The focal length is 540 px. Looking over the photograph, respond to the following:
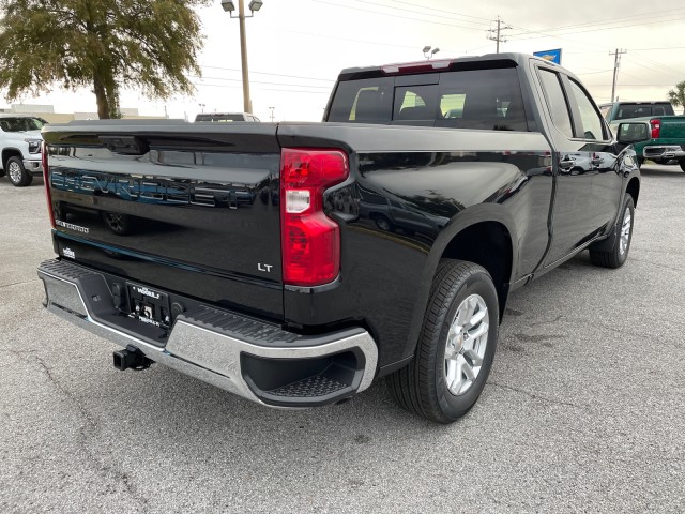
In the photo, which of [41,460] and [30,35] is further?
[30,35]

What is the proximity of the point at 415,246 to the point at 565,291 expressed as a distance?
3200 millimetres

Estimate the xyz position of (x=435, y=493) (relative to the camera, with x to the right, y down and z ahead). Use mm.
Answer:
(384, 978, 2242)

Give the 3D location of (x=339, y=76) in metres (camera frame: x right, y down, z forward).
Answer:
(-0.02, -1.45, 4.36)

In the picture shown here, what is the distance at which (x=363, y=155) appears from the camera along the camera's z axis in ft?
6.53

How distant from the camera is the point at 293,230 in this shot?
6.28ft

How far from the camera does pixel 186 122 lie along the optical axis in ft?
7.36

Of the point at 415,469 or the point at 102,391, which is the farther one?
the point at 102,391

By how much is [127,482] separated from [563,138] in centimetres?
323

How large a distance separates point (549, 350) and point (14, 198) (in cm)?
1182

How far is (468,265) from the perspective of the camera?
2707mm

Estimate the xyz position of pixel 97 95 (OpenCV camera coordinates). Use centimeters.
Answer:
(-981, -646, 2170)

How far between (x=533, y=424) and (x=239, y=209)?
6.04ft

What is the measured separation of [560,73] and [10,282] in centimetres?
527

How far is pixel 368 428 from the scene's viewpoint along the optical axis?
2.72m

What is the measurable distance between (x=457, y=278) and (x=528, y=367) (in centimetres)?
119

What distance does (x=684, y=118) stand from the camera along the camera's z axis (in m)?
13.9

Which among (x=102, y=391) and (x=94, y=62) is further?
(x=94, y=62)

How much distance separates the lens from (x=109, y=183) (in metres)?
2.51

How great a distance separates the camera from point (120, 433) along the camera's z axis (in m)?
2.70

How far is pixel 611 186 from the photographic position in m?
4.68

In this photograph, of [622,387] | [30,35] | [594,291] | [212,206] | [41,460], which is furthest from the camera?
[30,35]

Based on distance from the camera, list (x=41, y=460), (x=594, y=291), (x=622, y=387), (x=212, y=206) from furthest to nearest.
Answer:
(x=594, y=291), (x=622, y=387), (x=41, y=460), (x=212, y=206)
